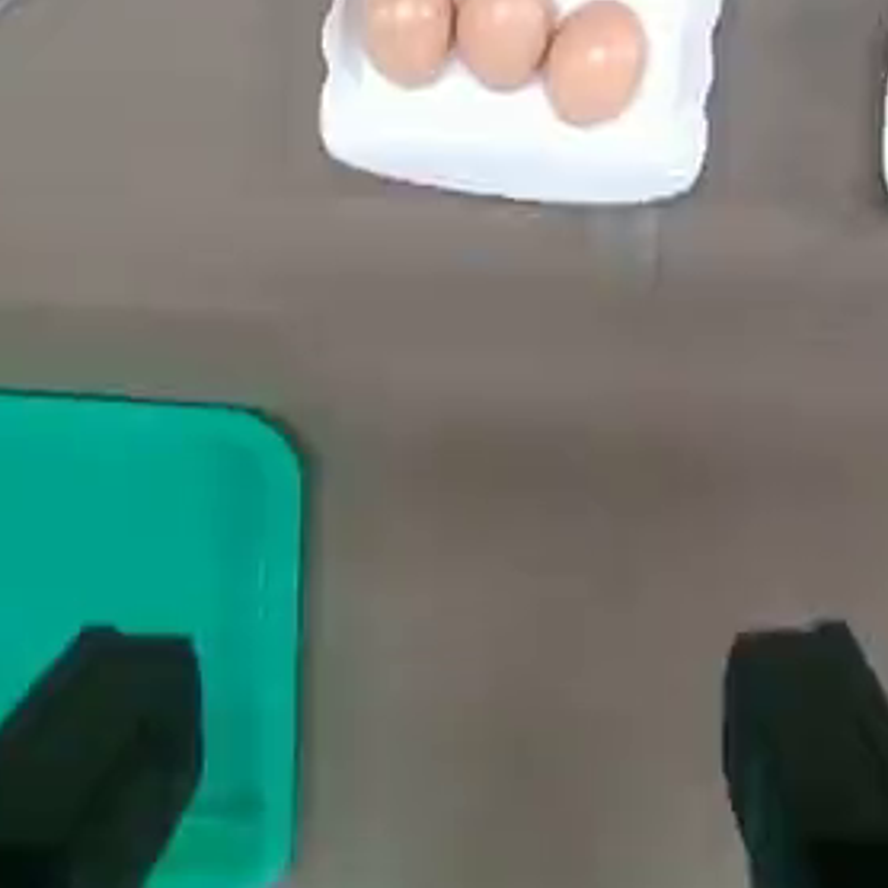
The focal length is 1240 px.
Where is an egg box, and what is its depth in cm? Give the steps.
Position in the image: (451, 135)
Edges: (323, 29), (711, 70)
Apparent size = √((711 − 323)² + (70 − 29)²) = 390 px
Physical size ≈ 17.4 cm
Depth = focal length × physical size / apparent size = 1240 × 17.4 / 390 = 55.3 cm
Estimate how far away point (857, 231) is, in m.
0.58
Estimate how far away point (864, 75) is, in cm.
56.6
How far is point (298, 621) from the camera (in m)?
0.62
